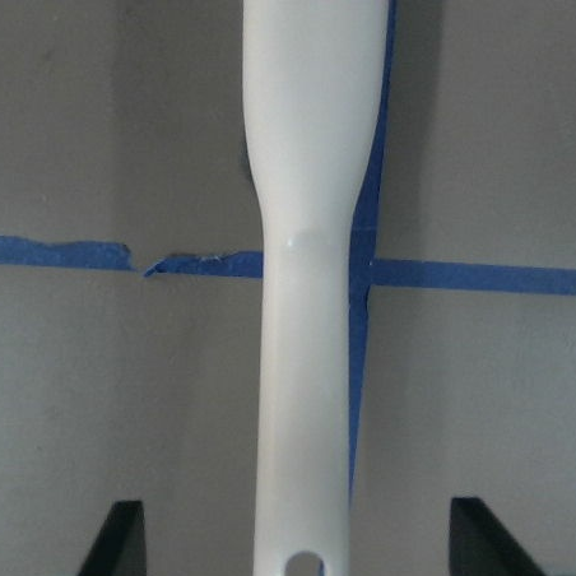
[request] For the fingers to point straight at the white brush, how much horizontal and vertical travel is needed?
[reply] right by 0.2 in, up by 4.9 in
